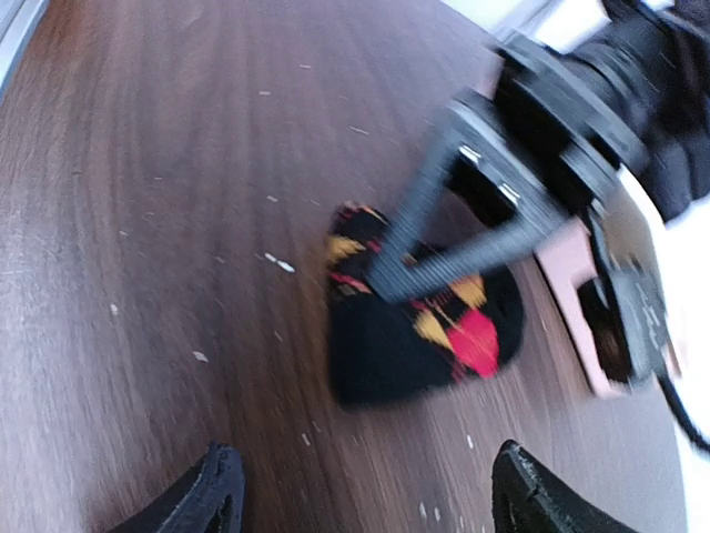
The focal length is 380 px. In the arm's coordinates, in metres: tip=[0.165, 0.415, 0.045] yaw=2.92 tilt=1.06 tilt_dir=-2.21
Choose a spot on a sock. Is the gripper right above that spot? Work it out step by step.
Sock: at (401, 350)
Spot straight below the gripper: (302, 462)
Offset right in the image ≈ 0.019 m
Offset up in the image ≈ 0.037 m
Image right, in the arm's axes = (cos(yaw), sin(yaw)) = (cos(2.92), sin(2.92)) = (-0.976, 0.220)
Image up, in the arm's axes = (-sin(yaw), cos(yaw)) = (-0.220, -0.976)
Move = offset right * image right + offset up * image up = 0.019 * (-0.976, 0.220) + 0.037 * (-0.220, -0.976) = (-0.027, -0.032) m
Target = tip + move = (0.165, 0.415) + (-0.027, -0.032) = (0.138, 0.383) m
Distance to move = sqrt((-0.027)^2 + (-0.032)^2) = 0.042 m
Lined up (within 0.02 m)? 0.042 >= 0.02, so no
